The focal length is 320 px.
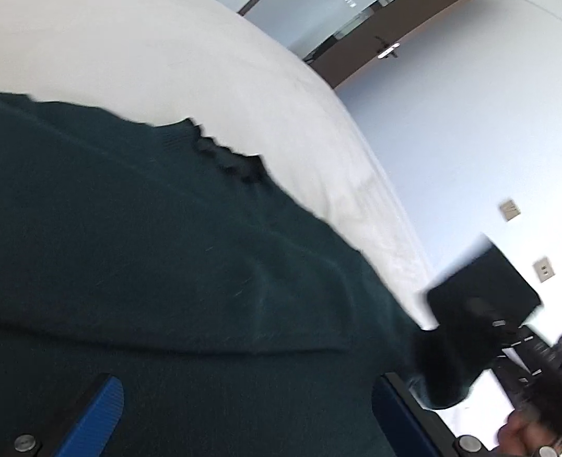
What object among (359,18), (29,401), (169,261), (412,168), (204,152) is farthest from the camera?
(359,18)

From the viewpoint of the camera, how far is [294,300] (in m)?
0.237

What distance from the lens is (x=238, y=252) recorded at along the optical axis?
0.222 metres

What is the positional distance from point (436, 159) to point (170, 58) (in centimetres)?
150.6

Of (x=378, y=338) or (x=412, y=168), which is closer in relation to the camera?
(x=378, y=338)

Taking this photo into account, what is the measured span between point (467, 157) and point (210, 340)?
5.436 ft

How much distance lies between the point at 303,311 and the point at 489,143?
161.4 cm

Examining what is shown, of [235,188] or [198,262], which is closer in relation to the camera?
[198,262]

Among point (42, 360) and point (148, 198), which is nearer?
point (42, 360)

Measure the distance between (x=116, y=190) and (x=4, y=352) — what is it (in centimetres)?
11.5

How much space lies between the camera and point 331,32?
10.429ft

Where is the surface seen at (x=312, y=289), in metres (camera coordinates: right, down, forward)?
(0.026, 0.050, 0.261)

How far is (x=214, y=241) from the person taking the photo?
21.0cm

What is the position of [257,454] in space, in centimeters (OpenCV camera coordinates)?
(-1.0, 12.0, 14.2)

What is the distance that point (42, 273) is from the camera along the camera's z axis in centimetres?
11.4

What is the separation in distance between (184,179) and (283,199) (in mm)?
123

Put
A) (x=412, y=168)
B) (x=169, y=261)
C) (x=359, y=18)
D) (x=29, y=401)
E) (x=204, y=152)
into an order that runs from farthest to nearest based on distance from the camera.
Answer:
(x=359, y=18)
(x=412, y=168)
(x=204, y=152)
(x=169, y=261)
(x=29, y=401)

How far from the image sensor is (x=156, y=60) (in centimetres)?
34.5

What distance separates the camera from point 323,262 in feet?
0.993

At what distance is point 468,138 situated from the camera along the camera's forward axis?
144.1 cm

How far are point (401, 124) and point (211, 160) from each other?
1749 millimetres

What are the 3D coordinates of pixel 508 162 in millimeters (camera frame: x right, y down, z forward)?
(1104, -368, 1256)

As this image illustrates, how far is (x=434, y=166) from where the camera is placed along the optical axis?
1529 mm
